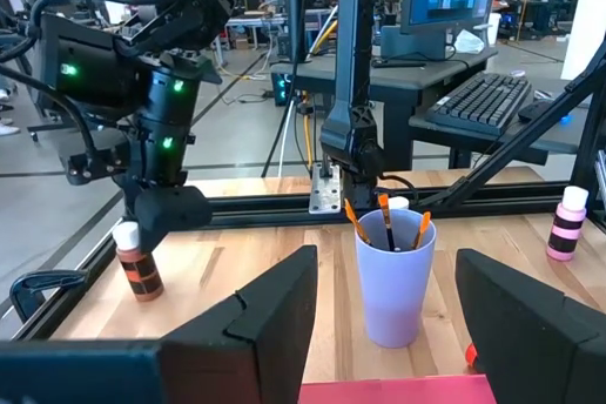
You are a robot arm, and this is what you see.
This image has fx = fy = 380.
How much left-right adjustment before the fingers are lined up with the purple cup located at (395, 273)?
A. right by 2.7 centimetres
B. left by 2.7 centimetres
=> A.
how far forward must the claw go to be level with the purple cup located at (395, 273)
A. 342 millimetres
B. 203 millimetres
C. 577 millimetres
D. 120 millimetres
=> B.
